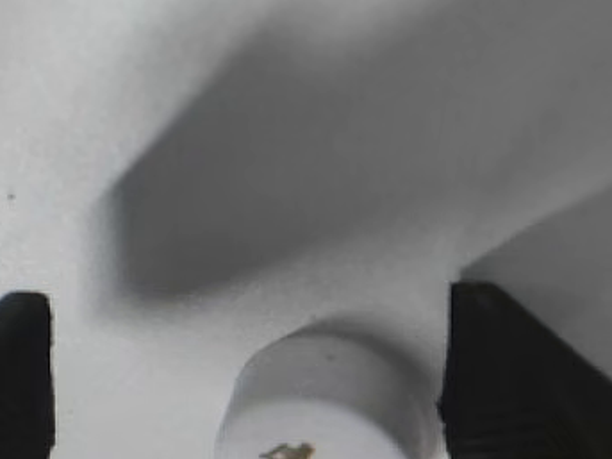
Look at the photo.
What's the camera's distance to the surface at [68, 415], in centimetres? The surface at [68, 415] sits about 14.8 cm away.
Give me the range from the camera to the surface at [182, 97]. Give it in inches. Looks like 4.6 in.
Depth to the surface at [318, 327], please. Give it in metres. Roughly 0.125 m.
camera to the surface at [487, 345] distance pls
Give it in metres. Somewhere near 0.105 m.
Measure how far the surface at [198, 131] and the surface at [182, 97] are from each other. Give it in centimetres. Best guess: 0.5 cm.
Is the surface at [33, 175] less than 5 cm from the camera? no
